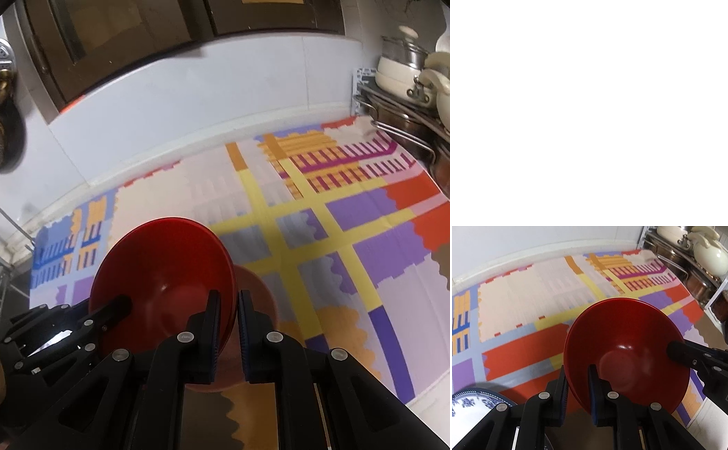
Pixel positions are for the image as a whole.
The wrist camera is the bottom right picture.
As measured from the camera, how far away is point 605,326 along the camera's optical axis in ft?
0.472

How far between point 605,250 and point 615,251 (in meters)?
0.049

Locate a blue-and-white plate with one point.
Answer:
(463, 415)

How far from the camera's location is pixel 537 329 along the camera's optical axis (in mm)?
252

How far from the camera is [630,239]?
1.553ft

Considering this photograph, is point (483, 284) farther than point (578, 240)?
No

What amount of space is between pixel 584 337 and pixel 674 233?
547 mm

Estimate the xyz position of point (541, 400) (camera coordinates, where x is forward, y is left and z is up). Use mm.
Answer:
(70, 26, -35)

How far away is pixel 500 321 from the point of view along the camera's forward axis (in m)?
0.247

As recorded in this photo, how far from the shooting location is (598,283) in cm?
35.1

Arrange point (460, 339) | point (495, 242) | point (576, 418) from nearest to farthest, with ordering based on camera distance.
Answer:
point (576, 418)
point (460, 339)
point (495, 242)

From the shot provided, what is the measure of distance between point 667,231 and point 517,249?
20.88 inches

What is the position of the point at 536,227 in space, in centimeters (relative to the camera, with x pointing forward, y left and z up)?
(27.2, 13.6, 30.0)

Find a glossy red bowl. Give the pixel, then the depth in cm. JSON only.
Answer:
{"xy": [625, 355], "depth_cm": 16.0}

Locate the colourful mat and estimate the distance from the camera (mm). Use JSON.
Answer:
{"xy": [523, 305], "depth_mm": 275}

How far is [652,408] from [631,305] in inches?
4.05

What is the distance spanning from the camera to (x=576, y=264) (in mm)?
382

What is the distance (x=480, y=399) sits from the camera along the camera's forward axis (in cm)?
14.6

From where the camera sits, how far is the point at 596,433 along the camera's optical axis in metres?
0.176

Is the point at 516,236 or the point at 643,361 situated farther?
the point at 516,236
